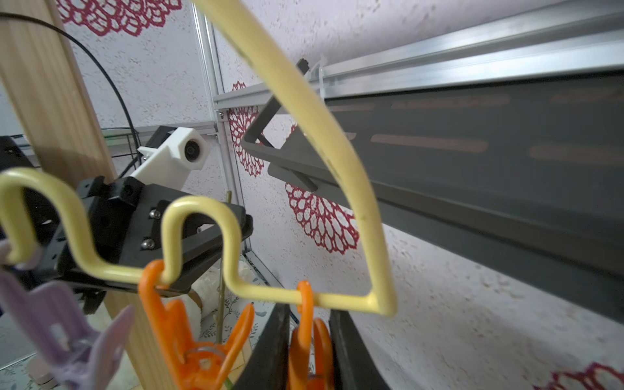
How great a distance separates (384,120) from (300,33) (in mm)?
203

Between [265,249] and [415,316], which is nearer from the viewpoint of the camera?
[415,316]

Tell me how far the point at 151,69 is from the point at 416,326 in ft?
2.268

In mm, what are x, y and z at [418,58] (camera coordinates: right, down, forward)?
(79, -89, 157)

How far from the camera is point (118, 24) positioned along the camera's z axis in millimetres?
455

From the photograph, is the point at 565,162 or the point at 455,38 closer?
the point at 565,162

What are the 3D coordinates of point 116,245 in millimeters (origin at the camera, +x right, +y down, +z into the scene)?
(-131, 34, 148)

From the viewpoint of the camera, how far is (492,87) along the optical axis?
0.132m

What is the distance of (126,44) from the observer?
0.470 meters

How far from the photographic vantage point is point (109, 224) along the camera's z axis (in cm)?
14.8

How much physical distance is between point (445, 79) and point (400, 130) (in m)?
0.041

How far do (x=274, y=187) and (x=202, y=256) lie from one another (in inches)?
12.36

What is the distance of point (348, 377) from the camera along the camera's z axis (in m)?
0.064

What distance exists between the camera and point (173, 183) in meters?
0.219

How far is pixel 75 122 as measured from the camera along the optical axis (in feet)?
0.650

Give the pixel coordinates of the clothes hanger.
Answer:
[326,145]

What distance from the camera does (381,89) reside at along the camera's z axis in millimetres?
185

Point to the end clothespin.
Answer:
[309,351]

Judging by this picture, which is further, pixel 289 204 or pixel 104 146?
pixel 289 204
